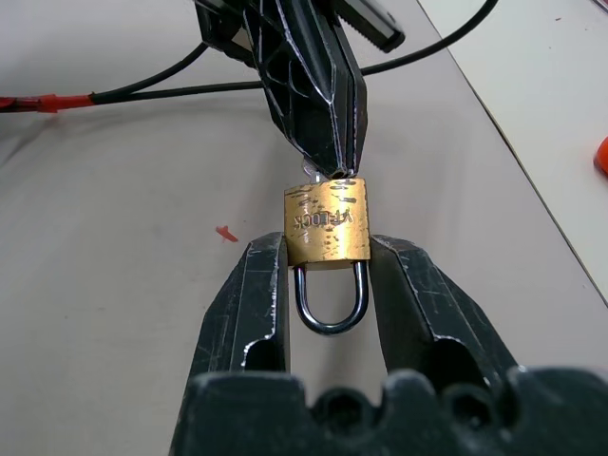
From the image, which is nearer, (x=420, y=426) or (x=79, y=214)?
(x=420, y=426)

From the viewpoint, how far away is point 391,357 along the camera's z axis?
3.21 inches

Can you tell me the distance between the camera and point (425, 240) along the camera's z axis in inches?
8.58

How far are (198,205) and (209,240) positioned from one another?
0.025 m

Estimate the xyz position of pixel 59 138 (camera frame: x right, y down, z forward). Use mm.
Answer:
(-155, -57, 245)

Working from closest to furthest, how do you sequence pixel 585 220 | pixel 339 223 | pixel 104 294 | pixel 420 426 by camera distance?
pixel 420 426
pixel 339 223
pixel 104 294
pixel 585 220

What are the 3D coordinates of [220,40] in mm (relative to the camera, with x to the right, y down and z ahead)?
(-31, -75, 151)

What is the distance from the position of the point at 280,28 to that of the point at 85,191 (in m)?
0.167

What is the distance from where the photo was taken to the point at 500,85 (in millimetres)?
291

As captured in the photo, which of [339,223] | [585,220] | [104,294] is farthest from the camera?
[585,220]

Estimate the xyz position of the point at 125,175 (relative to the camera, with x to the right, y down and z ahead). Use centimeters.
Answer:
(-10.6, -3.1, 23.3)

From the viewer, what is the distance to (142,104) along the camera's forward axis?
0.261 m

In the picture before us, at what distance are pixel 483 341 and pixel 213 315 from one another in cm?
4.8

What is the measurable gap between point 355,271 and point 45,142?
0.235 metres

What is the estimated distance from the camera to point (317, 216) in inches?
4.12

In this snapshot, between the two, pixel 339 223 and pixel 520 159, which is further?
pixel 520 159

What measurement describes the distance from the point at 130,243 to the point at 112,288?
0.027 m

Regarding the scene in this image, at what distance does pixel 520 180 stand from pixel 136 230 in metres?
0.241

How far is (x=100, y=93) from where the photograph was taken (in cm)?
25.7

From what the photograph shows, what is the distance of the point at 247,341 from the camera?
0.062 meters

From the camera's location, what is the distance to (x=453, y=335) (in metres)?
0.064

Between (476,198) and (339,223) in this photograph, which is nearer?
(339,223)

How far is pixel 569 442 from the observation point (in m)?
0.047
